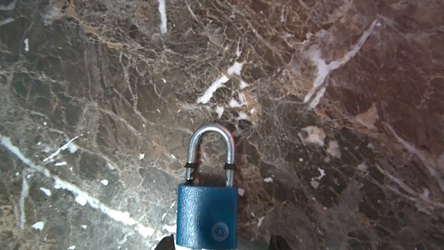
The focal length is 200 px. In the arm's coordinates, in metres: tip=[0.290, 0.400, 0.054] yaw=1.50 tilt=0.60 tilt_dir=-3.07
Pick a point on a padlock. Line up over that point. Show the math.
Padlock: at (206, 216)
Going straight down, the gripper lands at: (221, 230)
Error right in the image ≈ -0.010 m
Error up in the image ≈ 0.007 m
Image right, in the arm's axes = (cos(yaw), sin(yaw)) = (cos(1.50), sin(1.50)) = (0.071, 0.997)
Image up, in the arm's axes = (-sin(yaw), cos(yaw)) = (-0.997, 0.071)
Move = error right · image right + error up · image up = -0.010 · (0.071, 0.997) + 0.007 · (-0.997, 0.071) = (-0.008, -0.009) m
Target = tip + move = (0.290, 0.400) + (-0.008, -0.009) = (0.282, 0.391) m
Length of the move = √((-0.008)² + (-0.009)²) = 0.012 m
Lined up before the move (within 0.02 m)? 0.012 < 0.02, so yes
